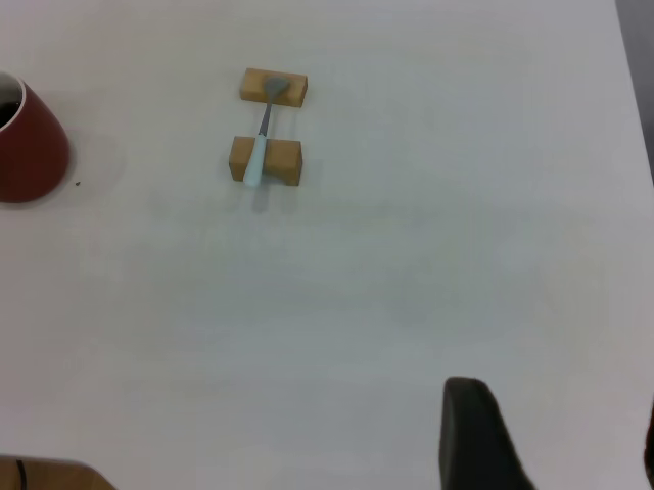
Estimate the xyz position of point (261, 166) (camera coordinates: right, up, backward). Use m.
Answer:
(-0.053, 0.073, -0.539)

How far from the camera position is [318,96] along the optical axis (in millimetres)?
609

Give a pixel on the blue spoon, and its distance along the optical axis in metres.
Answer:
(258,148), 0.545 metres

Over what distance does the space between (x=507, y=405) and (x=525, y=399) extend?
15 millimetres

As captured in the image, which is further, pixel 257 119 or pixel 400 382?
pixel 257 119

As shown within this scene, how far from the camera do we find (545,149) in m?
0.573

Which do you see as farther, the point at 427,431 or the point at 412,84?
the point at 412,84

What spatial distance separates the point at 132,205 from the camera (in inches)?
21.76

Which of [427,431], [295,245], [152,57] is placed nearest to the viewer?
[427,431]

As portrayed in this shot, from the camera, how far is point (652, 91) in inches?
32.82

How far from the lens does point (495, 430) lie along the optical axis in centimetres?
10.1

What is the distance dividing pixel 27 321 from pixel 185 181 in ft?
0.576

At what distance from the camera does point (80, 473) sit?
0.439 metres

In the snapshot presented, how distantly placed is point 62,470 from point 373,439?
220 millimetres

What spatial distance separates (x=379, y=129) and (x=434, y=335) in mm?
210

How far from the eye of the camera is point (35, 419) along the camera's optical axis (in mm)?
465

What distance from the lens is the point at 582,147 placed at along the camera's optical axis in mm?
573

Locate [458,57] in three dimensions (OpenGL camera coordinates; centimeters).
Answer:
(13.7, 19.4, -62.9)

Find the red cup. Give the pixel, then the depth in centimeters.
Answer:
(26, 143), 51.8 centimeters
